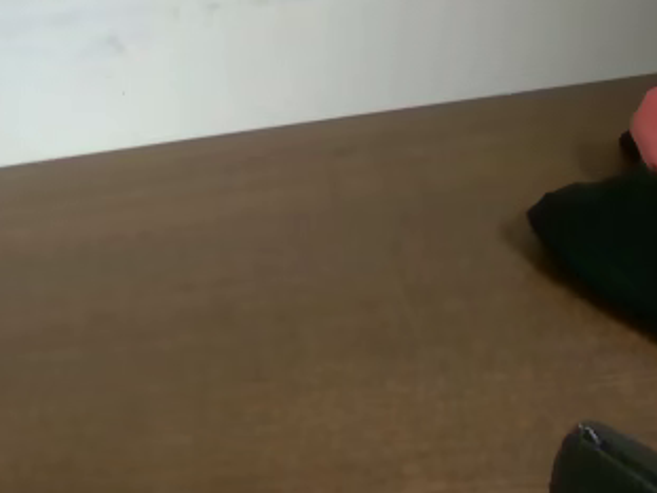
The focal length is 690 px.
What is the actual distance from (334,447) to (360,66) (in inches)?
15.35

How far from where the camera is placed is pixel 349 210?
0.494 meters

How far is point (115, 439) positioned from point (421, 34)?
17.27 inches

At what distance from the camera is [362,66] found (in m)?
0.616

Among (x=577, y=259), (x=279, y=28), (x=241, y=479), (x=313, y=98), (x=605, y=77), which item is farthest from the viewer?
(x=605, y=77)

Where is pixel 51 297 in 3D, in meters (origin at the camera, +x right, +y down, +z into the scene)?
(-0.179, 0.033, 0.427)

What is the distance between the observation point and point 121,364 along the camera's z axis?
371 mm

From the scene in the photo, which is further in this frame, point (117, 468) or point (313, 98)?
point (313, 98)

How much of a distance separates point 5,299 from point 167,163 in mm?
199

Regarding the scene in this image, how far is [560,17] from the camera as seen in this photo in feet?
2.049

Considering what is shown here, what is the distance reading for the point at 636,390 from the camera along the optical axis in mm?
339

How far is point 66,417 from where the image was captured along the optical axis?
0.340 metres

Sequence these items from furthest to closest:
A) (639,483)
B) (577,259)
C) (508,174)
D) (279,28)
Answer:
(279,28)
(508,174)
(577,259)
(639,483)

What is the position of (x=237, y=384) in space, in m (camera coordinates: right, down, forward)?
(-0.048, 0.071, 0.355)

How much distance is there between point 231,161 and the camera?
574mm

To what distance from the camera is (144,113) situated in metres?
0.601

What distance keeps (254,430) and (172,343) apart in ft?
0.271

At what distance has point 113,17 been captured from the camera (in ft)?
1.811

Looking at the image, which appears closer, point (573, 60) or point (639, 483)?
point (639, 483)

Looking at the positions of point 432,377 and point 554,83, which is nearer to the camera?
point 432,377

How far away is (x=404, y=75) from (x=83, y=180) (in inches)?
11.87

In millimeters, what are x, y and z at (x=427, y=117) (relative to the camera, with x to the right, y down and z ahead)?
(86, -115, 621)

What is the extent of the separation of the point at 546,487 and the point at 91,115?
18.61 inches
